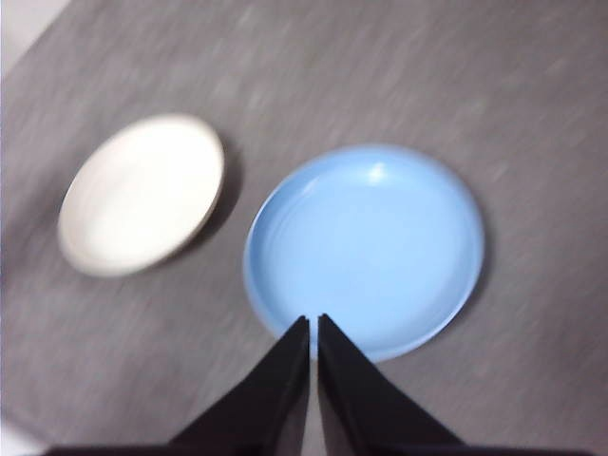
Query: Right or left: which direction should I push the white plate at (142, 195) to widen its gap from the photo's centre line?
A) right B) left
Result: B
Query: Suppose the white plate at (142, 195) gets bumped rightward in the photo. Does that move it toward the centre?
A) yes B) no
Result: A
